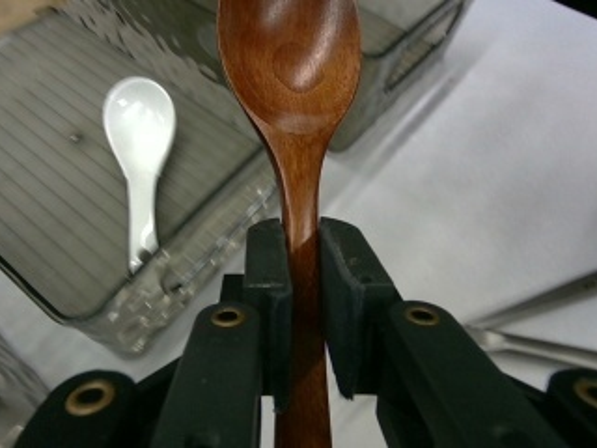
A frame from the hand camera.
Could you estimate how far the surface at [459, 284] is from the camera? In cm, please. 23.6
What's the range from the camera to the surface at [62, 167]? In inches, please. 9.4
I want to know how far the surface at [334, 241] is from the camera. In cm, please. 8.4
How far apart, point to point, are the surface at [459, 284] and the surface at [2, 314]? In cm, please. 24.5
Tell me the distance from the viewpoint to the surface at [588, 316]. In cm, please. 23.6
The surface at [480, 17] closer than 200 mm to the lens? No
